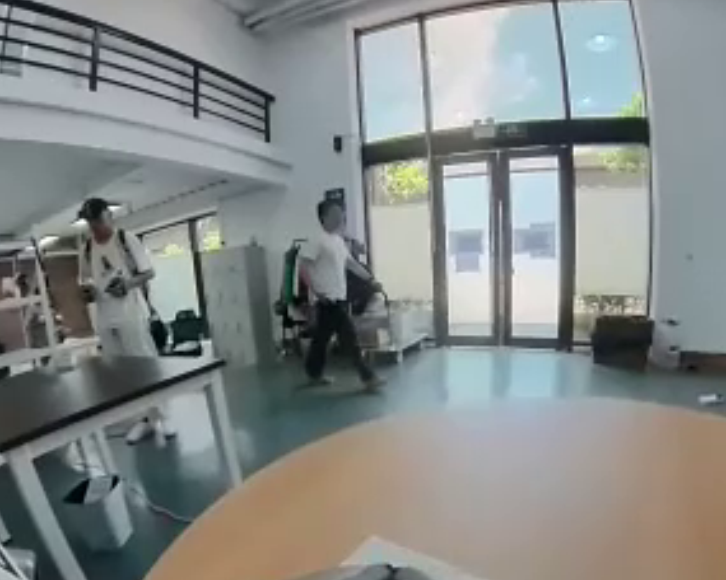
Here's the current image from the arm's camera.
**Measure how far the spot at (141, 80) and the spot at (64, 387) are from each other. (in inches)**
Approx. 135.7 inches

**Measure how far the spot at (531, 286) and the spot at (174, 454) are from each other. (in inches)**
Approx. 149.7 inches

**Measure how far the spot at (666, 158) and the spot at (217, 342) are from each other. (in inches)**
Approx. 227.6 inches

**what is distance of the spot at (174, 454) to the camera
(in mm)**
Approx. 2167 millimeters

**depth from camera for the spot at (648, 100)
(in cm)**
Approx. 328.6 centimeters

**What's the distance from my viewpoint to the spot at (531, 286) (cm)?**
Approx. 410.3 centimeters

